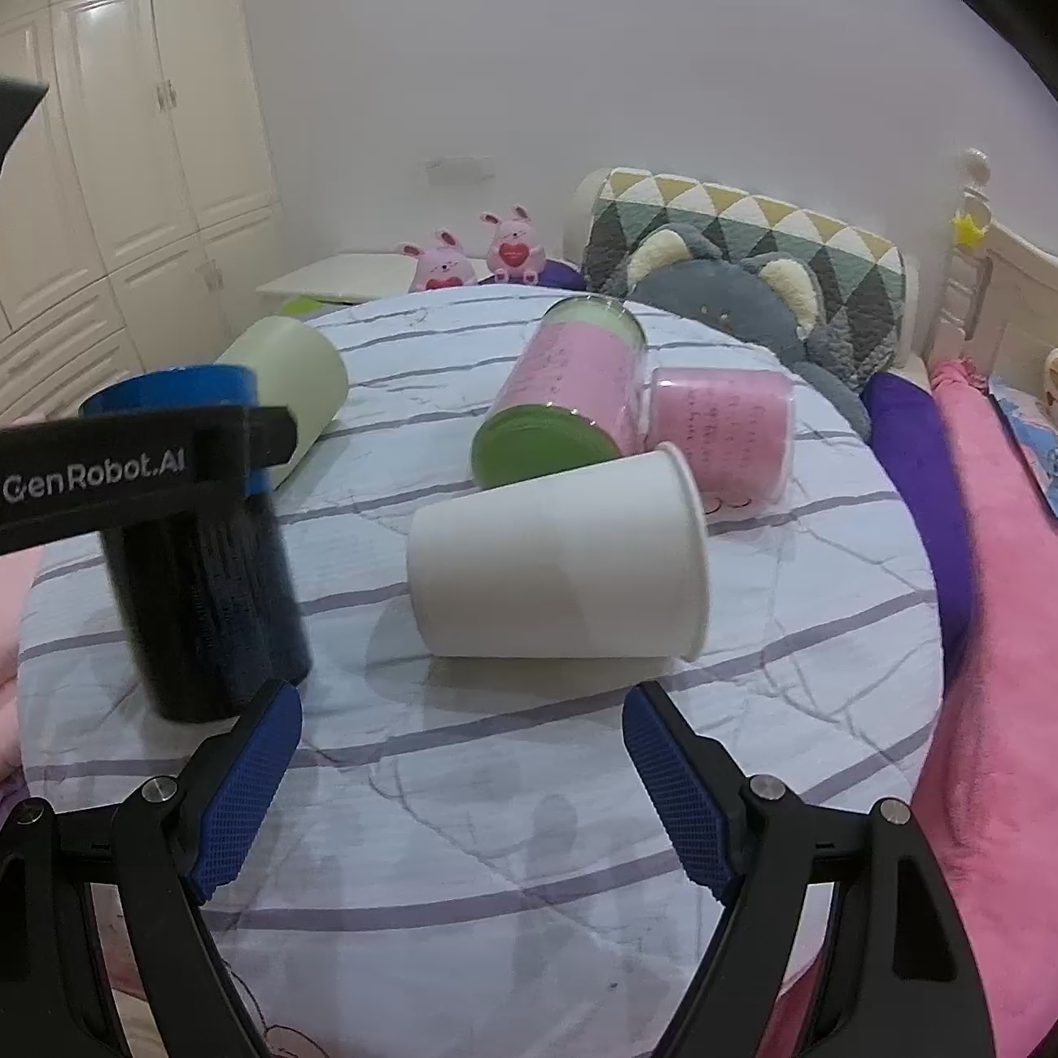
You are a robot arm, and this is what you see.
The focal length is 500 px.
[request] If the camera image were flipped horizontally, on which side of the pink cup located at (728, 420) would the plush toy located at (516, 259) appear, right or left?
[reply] Right.
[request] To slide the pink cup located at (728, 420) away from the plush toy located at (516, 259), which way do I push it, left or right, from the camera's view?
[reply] Right.
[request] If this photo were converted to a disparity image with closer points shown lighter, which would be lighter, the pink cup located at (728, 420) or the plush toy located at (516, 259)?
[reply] The pink cup.
